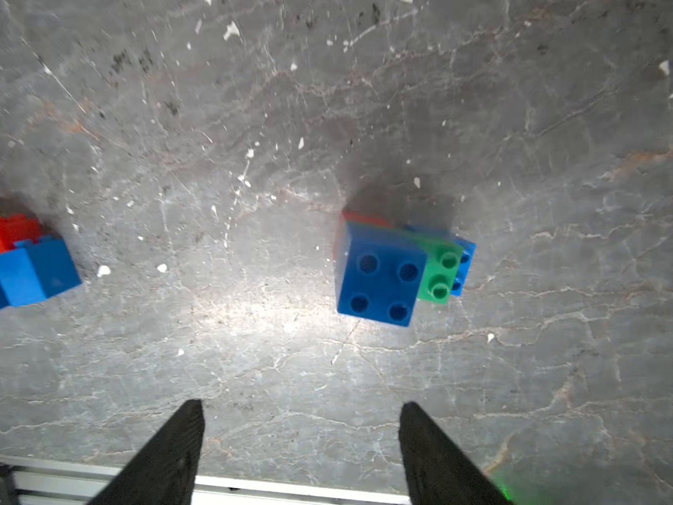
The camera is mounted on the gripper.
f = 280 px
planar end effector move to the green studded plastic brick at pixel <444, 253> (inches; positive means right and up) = (+3, +1)
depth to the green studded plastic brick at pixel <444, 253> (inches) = 6
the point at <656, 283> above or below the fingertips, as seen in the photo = above
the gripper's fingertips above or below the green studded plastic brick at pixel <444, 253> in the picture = below
